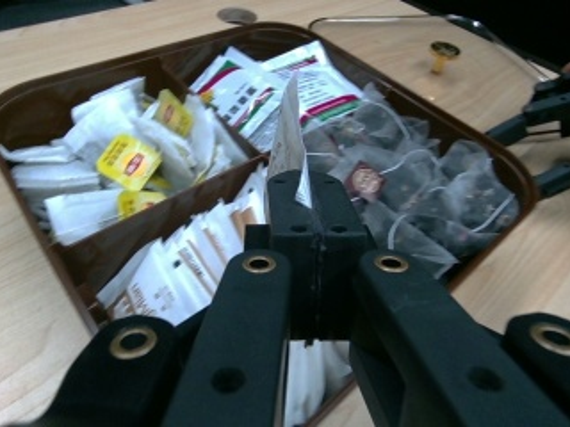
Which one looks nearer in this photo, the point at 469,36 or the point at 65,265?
the point at 65,265

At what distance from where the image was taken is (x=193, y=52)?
0.983 feet

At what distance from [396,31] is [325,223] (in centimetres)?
49.6

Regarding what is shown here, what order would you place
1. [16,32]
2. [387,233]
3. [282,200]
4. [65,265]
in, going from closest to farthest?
[282,200], [65,265], [387,233], [16,32]

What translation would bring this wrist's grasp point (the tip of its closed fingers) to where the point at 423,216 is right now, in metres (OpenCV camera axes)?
(0.069, -0.001, 0.101)

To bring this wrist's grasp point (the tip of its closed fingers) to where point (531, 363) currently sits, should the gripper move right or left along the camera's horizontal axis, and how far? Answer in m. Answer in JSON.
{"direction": "right", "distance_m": 0.029}

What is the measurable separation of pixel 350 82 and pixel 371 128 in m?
0.070

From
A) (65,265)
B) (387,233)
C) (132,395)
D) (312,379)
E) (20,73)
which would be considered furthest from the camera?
(20,73)

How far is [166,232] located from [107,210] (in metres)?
0.033

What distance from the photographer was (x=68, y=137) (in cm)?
23.8

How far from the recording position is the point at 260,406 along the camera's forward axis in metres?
0.048

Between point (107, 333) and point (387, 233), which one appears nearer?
point (107, 333)

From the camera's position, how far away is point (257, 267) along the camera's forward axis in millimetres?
79

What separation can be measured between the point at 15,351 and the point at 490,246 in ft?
0.818

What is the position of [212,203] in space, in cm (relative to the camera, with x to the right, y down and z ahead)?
(-4.2, -0.6, 22.4)

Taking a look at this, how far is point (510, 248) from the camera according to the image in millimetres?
283

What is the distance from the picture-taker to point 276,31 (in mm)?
328

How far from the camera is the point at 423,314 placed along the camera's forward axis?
0.212 ft

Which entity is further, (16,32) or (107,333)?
(16,32)

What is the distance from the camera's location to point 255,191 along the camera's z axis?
0.725 feet

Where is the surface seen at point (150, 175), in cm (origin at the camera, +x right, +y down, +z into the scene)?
(-8.0, -2.3, 22.7)

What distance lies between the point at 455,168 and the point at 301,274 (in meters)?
0.195

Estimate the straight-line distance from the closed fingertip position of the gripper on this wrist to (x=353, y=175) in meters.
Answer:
0.116

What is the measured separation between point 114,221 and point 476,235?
0.193 meters

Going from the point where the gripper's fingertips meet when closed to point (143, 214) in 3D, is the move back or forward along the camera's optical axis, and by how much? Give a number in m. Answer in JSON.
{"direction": "forward", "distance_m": 0.085}

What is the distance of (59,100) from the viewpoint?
24.8 cm

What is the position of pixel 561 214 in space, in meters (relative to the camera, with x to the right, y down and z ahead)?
(0.221, 0.001, 0.313)
